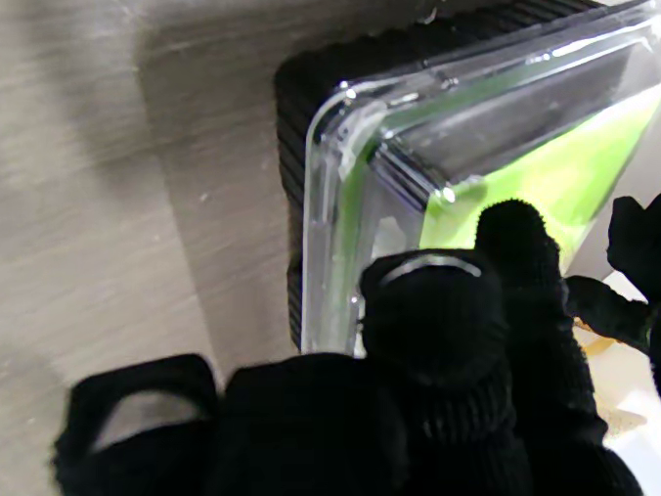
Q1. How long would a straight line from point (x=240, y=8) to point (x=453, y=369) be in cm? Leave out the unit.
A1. 10.8

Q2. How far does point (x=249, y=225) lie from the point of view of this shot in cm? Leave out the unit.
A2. 18.2

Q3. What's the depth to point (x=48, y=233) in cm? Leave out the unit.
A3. 14.1

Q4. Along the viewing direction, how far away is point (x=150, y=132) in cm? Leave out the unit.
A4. 14.0

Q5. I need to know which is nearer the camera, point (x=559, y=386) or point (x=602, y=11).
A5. point (x=559, y=386)

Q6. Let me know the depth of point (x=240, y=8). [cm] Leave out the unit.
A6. 13.4

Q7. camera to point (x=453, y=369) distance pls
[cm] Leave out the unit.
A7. 5.9

